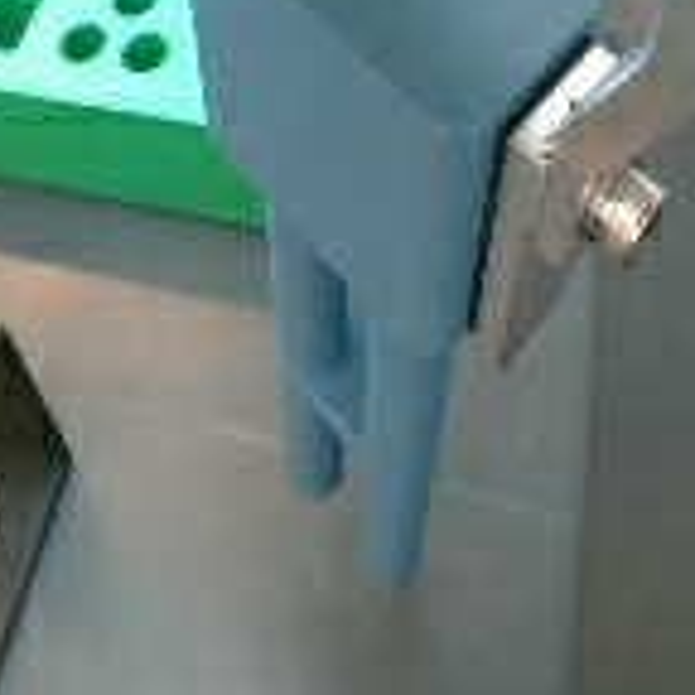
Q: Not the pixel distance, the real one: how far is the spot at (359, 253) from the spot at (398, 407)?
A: Around 39mm, point to point.
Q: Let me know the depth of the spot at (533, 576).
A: Its depth is about 290mm.
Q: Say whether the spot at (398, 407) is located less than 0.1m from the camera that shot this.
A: Nope
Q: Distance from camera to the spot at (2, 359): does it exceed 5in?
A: Yep
